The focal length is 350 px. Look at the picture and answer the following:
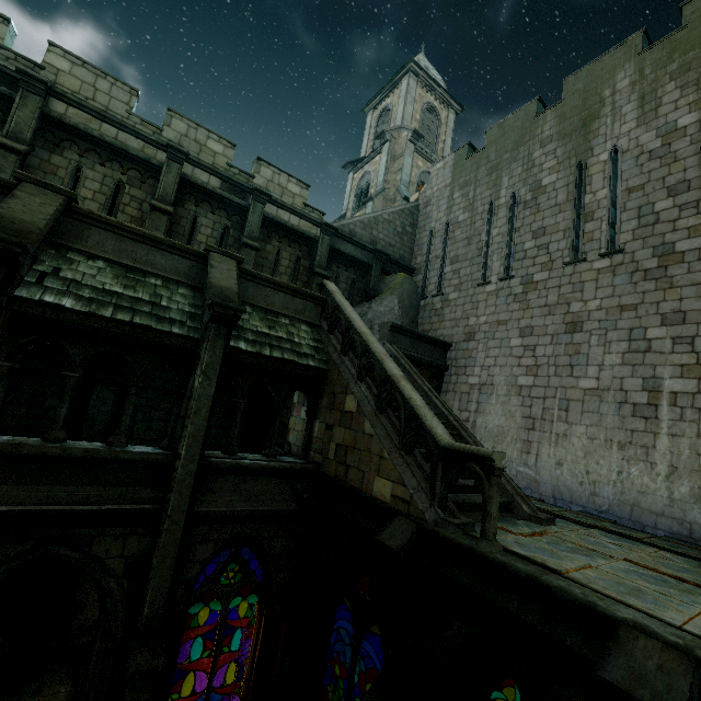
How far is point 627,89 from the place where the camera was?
10812 mm

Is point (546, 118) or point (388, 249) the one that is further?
point (388, 249)

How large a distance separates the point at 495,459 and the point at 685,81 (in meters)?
12.3

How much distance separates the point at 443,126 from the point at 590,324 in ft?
75.6

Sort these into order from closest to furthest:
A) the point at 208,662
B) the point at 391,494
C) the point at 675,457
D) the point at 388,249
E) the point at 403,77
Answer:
1. the point at 391,494
2. the point at 675,457
3. the point at 208,662
4. the point at 388,249
5. the point at 403,77

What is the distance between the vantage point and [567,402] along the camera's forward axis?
963cm

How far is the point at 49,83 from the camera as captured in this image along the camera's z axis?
932 cm

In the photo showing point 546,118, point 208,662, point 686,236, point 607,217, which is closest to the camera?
point 686,236

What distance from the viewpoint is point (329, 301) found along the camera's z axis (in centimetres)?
1038

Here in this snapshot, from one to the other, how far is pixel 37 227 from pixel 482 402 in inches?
474

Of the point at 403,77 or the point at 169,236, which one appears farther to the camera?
the point at 403,77

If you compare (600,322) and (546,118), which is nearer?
(600,322)

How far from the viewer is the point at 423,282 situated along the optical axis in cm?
1641

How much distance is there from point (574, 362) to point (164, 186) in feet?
43.9

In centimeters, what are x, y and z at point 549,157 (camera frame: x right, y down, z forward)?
(708, -688, 1248)

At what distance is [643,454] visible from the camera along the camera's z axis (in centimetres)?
797

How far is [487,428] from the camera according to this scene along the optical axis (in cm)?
1127

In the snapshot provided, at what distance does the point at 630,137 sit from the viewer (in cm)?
1040

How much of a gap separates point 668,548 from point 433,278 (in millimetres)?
11948

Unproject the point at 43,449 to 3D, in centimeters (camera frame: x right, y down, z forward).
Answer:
(-517, 167, 590)

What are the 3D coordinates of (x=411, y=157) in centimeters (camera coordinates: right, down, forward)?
(399, -1270, 2303)

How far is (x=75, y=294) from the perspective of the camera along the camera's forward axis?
21.2 feet

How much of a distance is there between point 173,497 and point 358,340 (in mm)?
5066
